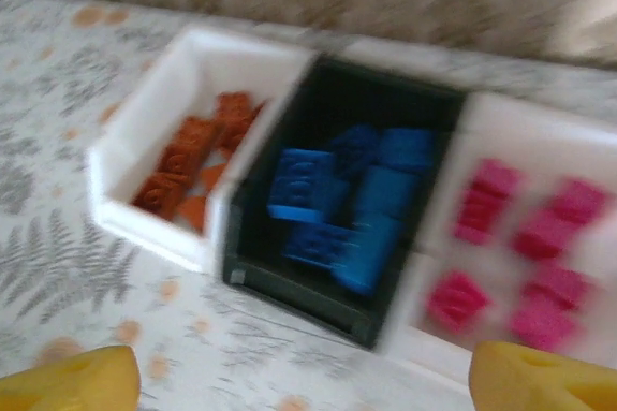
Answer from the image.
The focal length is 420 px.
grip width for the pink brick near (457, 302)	3.3 cm
